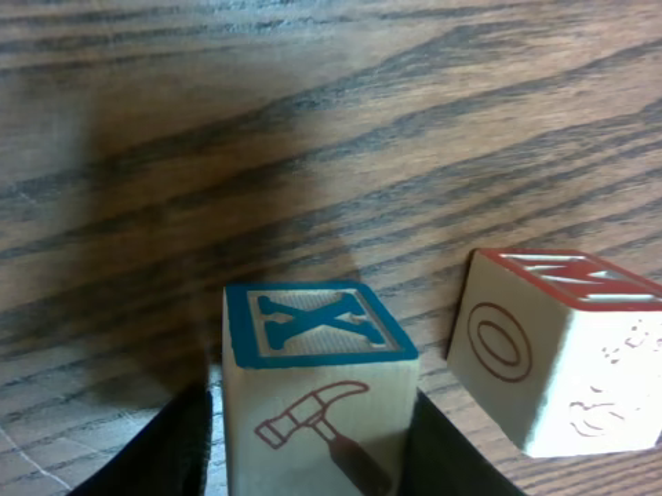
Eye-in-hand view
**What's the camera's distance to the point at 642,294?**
8.6 centimetres

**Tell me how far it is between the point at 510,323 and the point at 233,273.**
5.5 centimetres

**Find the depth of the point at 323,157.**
8.5 centimetres

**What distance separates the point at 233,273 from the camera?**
8.8 centimetres

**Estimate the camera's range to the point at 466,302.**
10.2 centimetres

